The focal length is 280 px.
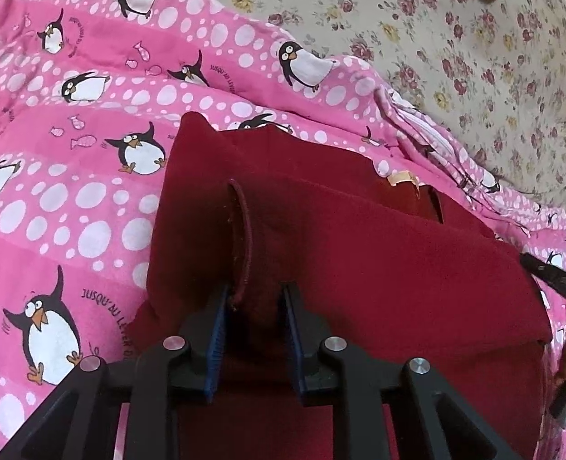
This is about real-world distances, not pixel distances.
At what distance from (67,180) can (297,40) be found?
24.7 centimetres

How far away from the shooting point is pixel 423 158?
0.30m

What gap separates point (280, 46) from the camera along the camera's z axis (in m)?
0.21

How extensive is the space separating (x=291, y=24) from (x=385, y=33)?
0.369 feet

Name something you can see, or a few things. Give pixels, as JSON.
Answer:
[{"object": "maroon garment", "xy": [371, 259]}]

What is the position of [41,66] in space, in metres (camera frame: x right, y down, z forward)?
(-0.248, -0.170, 0.169)

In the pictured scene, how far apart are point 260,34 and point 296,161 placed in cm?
12.8

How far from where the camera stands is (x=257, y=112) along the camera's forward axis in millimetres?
248

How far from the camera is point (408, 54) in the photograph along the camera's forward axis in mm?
259

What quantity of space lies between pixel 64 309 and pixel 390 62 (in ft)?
1.17

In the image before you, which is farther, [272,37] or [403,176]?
[403,176]

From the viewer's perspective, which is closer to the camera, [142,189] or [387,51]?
[142,189]

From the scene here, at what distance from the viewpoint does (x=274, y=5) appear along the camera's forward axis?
0.22 meters

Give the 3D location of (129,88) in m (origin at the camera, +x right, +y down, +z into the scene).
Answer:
(-0.143, -0.134, 0.210)

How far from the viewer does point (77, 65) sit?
7.71 inches

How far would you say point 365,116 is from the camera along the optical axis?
0.27 metres

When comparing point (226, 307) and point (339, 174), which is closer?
point (226, 307)

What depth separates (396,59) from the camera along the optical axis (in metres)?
0.26
